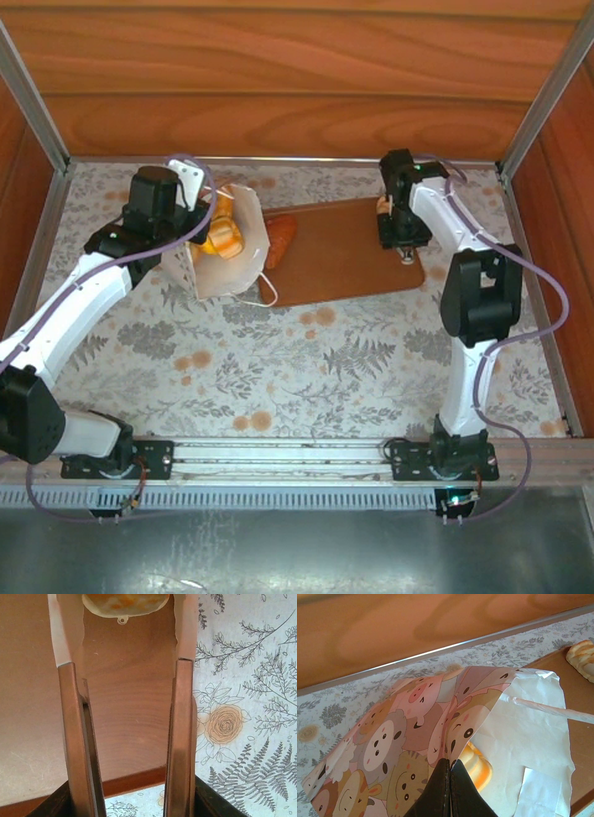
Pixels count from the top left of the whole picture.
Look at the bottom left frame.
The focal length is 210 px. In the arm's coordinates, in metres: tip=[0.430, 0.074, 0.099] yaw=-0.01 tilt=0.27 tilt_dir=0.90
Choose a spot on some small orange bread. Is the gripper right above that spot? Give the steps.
Small orange bread: pixel (125, 599)
Where the gripper would land: (115, 727)
Gap right in the picture: about 0.005 m
Gap up in the picture: about 0.089 m
Picture right, in the arm's axes = (cos(yaw), sin(yaw)) = (cos(-0.01), sin(-0.01)) = (1.000, -0.010)
Picture up, in the arm's axes = (-sin(yaw), cos(yaw)) = (0.010, 1.000)
Move = gap right * picture right + gap up * picture up = 0.005 * (1.000, -0.010) + 0.089 * (0.010, 1.000) = (0.006, 0.089) m
Target = tip + move = (0.430, 0.074) + (0.006, 0.089) = (0.436, 0.163) m
Distance to move = sqrt(0.006^2 + 0.089^2) = 0.089 m
Lined up (within 0.02 m)? 0.089 >= 0.02, so no
